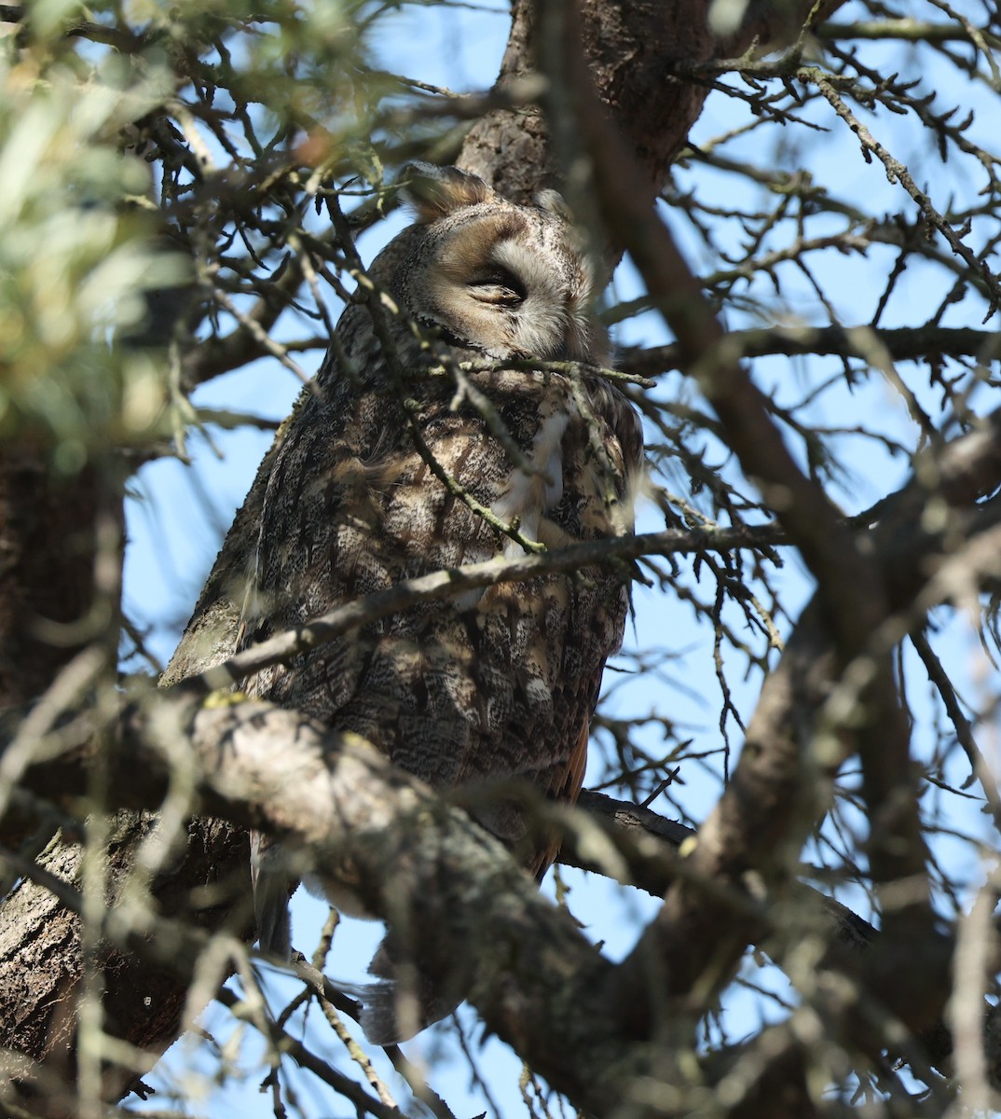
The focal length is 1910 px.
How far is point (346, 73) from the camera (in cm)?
51.7
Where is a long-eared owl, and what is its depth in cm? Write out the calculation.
Pixel: (425, 517)
Edge pixels: (285, 947), (486, 186)
Apparent size = √((486 - 285)² + (947 - 186)²) = 787 px
Real size ≈ 30.0 cm
Distance from the camera = focal length × real size / apparent size = 1910 × 30.0 / 787 = 72.8 cm
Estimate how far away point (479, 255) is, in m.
0.831
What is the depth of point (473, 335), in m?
0.817
